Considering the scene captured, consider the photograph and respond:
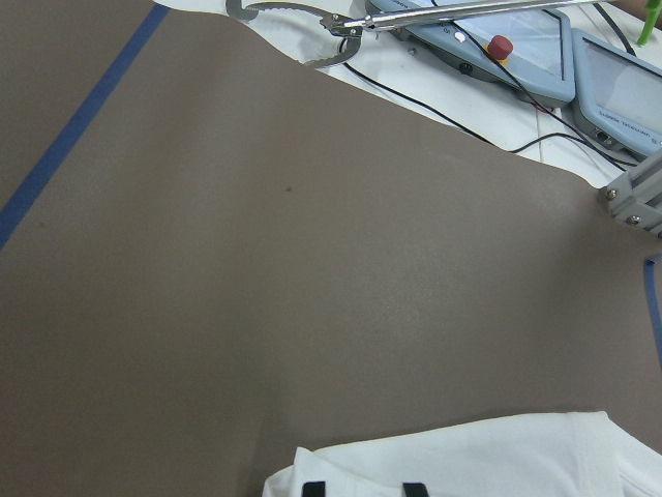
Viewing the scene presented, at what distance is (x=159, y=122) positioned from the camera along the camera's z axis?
28.1 cm

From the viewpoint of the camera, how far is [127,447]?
194 mm

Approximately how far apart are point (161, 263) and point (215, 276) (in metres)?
0.027

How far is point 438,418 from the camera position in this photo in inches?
9.72

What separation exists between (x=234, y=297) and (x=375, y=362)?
8.1cm

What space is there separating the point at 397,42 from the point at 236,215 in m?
0.433

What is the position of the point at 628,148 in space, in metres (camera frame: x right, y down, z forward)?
(0.388, -0.134, 0.627)

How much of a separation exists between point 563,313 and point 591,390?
51 mm

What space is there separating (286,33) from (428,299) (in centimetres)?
38.2

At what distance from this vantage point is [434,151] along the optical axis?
0.353 meters

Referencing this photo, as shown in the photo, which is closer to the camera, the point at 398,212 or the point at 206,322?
the point at 206,322

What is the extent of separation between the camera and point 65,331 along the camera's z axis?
208 mm

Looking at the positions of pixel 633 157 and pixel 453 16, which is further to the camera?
pixel 633 157

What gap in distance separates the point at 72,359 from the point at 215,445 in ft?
0.231

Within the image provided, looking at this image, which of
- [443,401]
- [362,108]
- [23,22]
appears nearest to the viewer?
[443,401]

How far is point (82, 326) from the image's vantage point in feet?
0.692

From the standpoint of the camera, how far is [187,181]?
267 millimetres

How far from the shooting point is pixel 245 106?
311mm

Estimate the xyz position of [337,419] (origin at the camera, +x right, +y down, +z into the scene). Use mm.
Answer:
(3, 80, 229)

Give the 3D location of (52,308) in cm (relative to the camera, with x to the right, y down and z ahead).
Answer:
(-12.3, 2.5, 21.1)

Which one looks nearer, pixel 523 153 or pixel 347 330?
pixel 347 330

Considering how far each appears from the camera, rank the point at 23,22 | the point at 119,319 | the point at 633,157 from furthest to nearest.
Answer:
1. the point at 633,157
2. the point at 23,22
3. the point at 119,319

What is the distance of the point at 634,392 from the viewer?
0.302 meters
